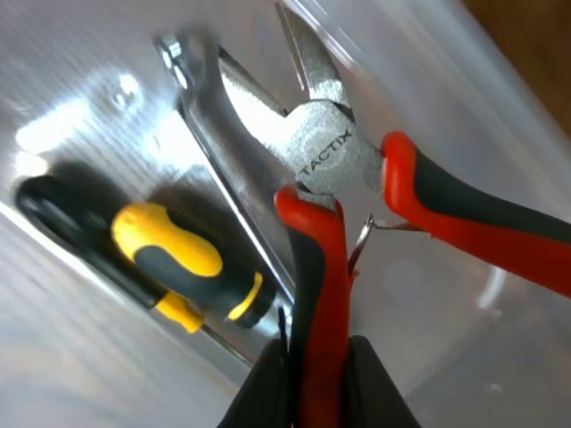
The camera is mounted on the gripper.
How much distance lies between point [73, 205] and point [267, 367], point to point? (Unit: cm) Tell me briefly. The distance is about 14.9 centimeters.
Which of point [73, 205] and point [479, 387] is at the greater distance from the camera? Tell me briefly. Point [479, 387] is further.
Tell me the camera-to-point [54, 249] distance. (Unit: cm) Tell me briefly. 21.7 centimeters or so.
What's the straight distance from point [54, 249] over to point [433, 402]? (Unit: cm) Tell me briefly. ~21.3 centimeters
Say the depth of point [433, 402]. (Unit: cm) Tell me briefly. Approximately 24.2 centimeters.
